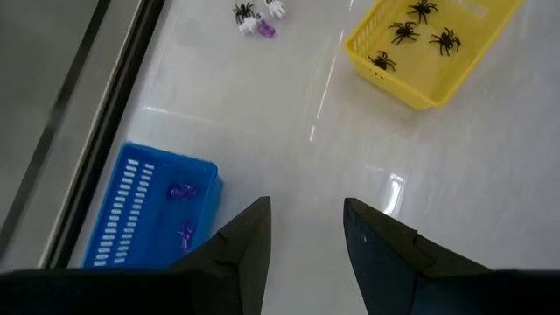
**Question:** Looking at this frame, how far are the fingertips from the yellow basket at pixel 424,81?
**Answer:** 27.4 cm.

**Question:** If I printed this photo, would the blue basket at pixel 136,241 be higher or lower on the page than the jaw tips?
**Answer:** Lower.

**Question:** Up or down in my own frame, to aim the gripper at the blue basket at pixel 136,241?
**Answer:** Down.

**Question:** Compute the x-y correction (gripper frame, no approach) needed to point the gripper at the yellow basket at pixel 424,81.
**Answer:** 14.7 cm to the right / 3.0 cm up.

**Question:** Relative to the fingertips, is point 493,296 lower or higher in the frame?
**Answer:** Lower.

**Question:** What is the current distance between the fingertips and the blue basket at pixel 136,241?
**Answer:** 29.7 cm.

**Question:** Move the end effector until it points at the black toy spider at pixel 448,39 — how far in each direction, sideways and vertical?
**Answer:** 17.6 cm to the right / 7.5 cm up.

